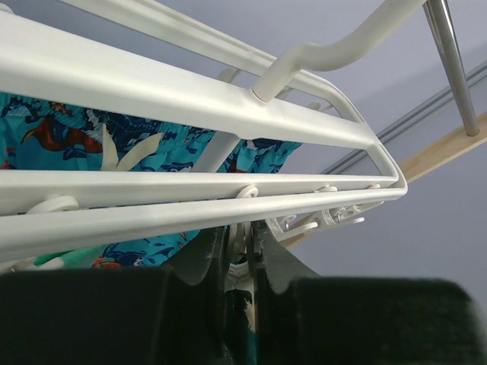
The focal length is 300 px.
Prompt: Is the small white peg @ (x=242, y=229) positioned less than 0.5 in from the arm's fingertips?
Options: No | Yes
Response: No

